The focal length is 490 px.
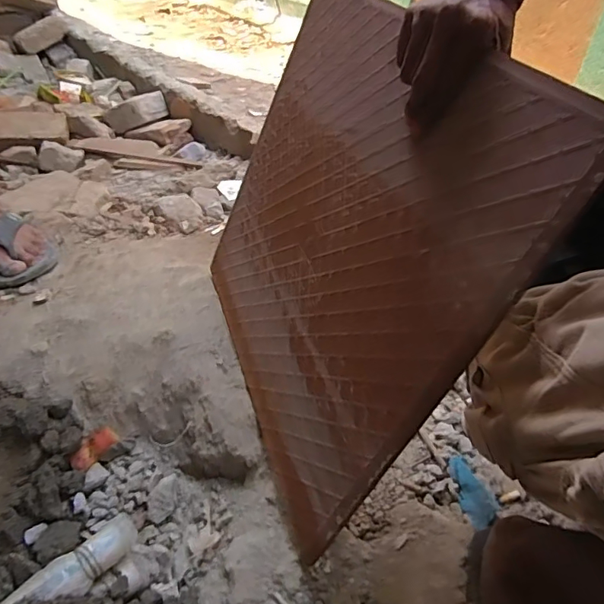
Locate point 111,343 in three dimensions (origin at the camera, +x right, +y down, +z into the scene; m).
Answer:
(-0.261, 0.056, 0.690)

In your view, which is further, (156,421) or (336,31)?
(156,421)

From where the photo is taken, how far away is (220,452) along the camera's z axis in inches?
24.79

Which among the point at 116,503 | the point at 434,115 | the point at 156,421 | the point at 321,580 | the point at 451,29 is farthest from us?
the point at 156,421

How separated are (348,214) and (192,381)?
0.324 m

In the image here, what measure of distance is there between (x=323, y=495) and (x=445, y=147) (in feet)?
1.124

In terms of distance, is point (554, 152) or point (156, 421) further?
point (156, 421)

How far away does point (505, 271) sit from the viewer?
0.325 metres

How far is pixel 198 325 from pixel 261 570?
0.333m

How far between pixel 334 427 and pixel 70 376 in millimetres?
392

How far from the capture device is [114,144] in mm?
1273

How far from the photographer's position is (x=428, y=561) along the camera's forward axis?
52.9 cm

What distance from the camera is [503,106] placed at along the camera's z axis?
1.096 ft

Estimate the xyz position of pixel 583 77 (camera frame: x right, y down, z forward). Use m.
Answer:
(1.296, -1.033, 2.151)

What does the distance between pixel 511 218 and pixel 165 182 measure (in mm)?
991

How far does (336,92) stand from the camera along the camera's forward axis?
536mm

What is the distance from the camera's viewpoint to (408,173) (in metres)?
0.421

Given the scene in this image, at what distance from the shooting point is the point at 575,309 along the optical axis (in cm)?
29.6

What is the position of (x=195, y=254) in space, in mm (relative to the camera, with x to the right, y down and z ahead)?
(-199, -90, 920)

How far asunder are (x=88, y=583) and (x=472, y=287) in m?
0.466

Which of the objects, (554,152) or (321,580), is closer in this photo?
(554,152)

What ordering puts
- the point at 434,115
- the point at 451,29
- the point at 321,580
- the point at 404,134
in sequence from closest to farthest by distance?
1. the point at 451,29
2. the point at 434,115
3. the point at 404,134
4. the point at 321,580

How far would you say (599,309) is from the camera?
0.923 ft
